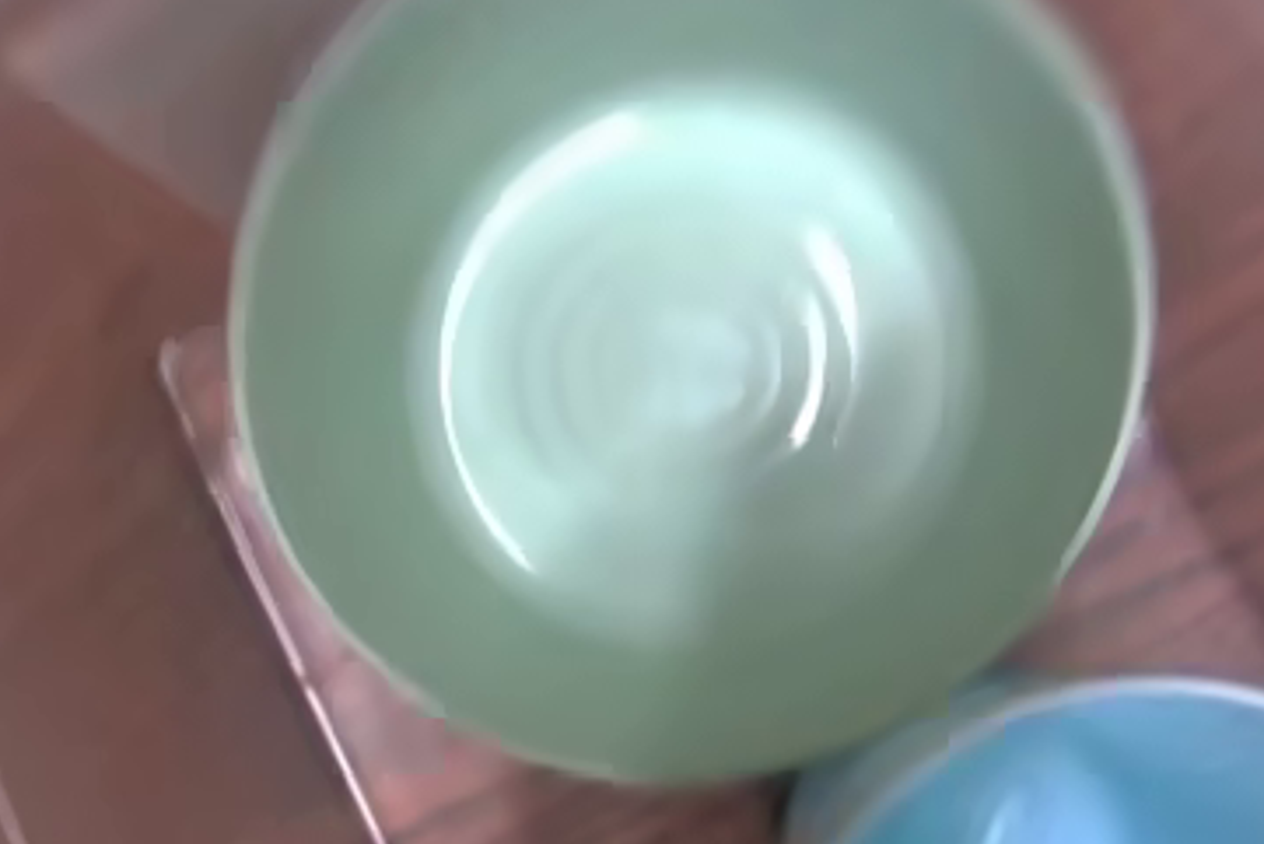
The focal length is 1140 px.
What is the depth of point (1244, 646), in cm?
18.9
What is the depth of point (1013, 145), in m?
0.152
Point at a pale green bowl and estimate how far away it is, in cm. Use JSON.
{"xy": [691, 316], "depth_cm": 19.4}
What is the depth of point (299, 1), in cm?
23.4
